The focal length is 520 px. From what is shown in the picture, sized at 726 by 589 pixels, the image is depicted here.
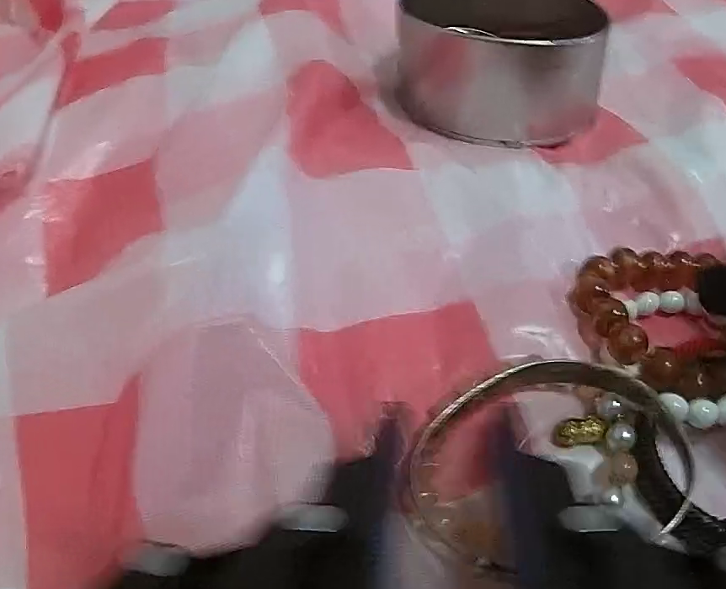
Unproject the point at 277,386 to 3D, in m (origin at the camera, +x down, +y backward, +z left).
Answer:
(0.024, -0.132, 0.022)

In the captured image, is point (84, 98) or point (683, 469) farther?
point (84, 98)

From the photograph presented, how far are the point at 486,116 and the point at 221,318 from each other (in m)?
0.13

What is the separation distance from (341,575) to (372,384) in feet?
0.21

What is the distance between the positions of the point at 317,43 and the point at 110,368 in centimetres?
15.4

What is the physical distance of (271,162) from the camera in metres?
0.16

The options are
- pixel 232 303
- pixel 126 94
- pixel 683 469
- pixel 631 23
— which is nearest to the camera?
pixel 683 469

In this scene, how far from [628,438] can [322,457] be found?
77 mm

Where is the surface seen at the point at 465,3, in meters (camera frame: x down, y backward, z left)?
(-0.147, -0.228, -0.047)

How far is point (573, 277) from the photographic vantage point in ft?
0.51

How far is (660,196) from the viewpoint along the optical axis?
0.17m

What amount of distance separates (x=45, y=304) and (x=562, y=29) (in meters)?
0.24

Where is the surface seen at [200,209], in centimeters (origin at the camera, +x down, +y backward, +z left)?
(-2.6, -15.7, 5.2)

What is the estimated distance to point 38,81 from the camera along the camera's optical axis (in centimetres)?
20.8

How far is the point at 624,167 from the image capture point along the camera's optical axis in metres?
0.19

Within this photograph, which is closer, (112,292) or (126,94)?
(112,292)

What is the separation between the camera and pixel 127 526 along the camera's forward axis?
0.11 metres

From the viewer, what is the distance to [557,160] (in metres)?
0.19

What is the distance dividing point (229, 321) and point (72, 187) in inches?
4.05

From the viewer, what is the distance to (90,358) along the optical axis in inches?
5.34

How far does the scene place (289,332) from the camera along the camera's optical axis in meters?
0.14

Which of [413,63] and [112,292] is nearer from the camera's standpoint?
[112,292]

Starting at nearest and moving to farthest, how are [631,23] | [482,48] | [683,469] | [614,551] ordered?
1. [614,551]
2. [683,469]
3. [482,48]
4. [631,23]
